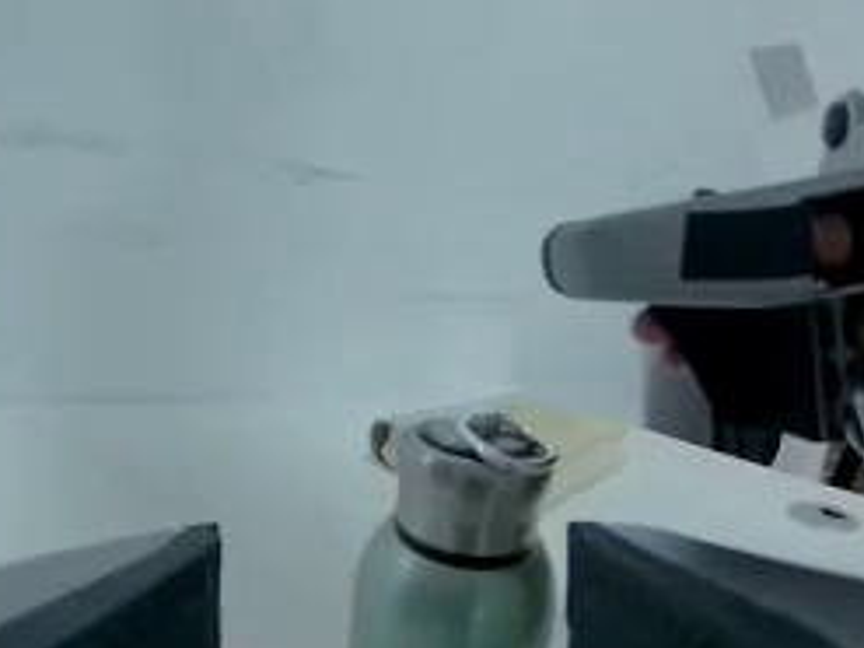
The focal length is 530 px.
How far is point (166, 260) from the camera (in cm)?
56.7
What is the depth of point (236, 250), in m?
0.609
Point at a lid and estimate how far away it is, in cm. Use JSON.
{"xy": [473, 478], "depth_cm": 15.3}
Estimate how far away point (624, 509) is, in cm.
40.7
